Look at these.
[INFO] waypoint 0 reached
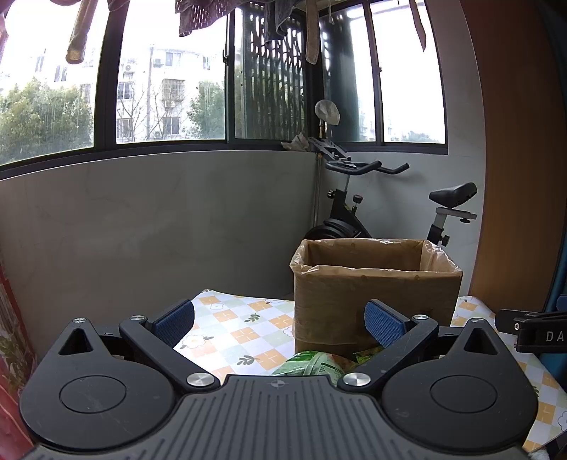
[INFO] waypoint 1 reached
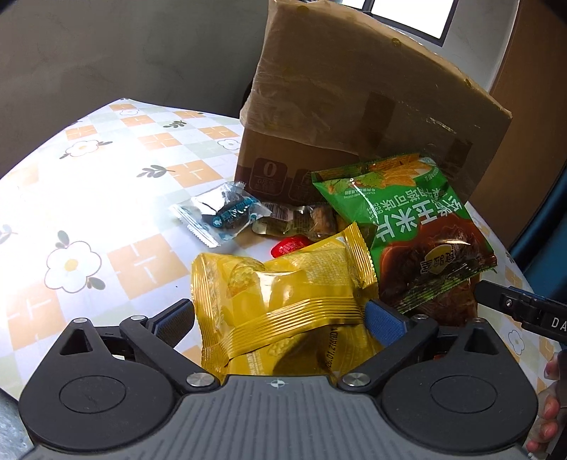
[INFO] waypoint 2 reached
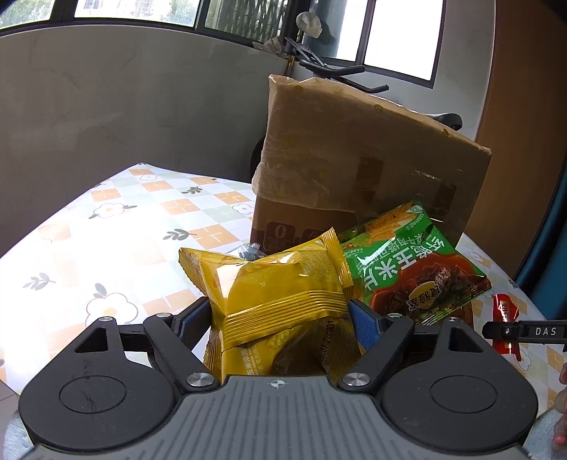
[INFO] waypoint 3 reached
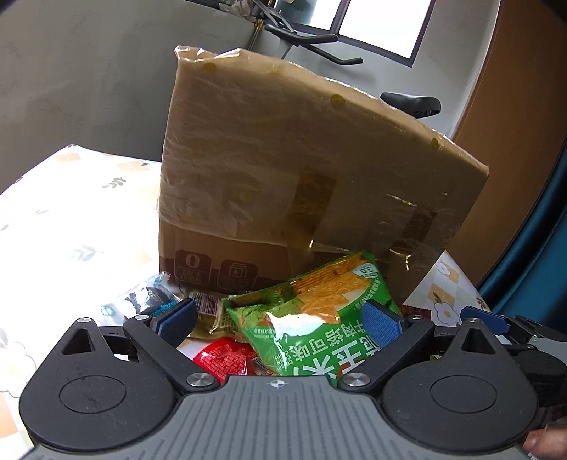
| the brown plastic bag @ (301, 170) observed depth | 18.1 centimetres |
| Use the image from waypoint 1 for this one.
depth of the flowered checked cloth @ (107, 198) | 23.0 centimetres |
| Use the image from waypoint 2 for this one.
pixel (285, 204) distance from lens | 30.1 centimetres |
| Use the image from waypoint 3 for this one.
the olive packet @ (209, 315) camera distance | 23.4 centimetres |
